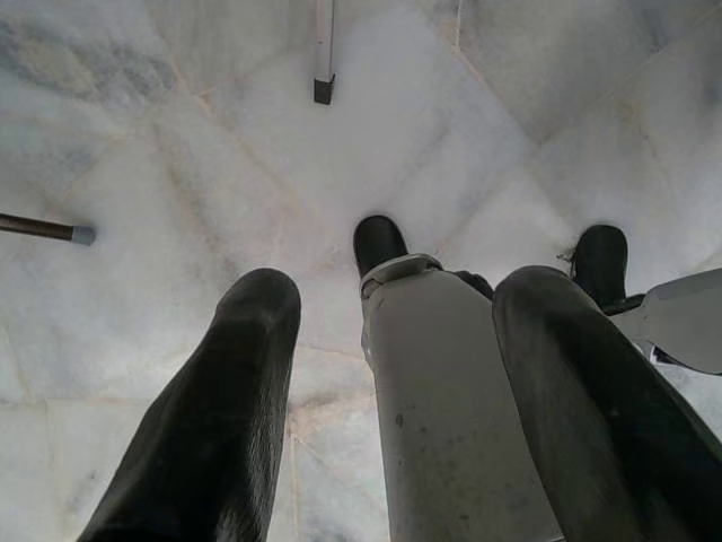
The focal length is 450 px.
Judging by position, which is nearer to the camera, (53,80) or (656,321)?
(656,321)

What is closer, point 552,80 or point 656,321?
point 656,321

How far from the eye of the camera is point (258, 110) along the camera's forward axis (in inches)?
22.75

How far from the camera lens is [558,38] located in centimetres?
56.8

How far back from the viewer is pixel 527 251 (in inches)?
23.87

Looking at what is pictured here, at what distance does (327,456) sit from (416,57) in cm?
55.3

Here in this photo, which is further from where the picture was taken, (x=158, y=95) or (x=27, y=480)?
(x=27, y=480)

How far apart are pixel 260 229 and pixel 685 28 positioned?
595mm

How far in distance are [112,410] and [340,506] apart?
14.09 inches

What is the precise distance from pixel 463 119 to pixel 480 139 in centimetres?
3.4

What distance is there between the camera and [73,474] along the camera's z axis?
2.182ft

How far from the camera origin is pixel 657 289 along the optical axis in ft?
1.32

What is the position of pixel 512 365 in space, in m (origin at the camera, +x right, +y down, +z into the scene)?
(0.030, 0.019, 0.090)

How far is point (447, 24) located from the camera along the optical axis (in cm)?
56.6

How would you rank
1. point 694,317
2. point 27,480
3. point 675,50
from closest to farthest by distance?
point 694,317 → point 675,50 → point 27,480

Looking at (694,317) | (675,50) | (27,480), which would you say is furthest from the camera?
(27,480)

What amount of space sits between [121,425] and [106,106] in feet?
1.45

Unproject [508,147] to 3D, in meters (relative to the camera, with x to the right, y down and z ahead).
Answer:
(0.191, -0.156, 0.587)

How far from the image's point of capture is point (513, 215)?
1.965 feet

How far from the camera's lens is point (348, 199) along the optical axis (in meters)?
0.60

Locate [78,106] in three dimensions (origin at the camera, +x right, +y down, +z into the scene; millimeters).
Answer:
(-362, -207, 578)

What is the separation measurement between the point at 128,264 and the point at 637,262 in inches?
27.14

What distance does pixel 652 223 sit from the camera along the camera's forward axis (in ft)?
1.97
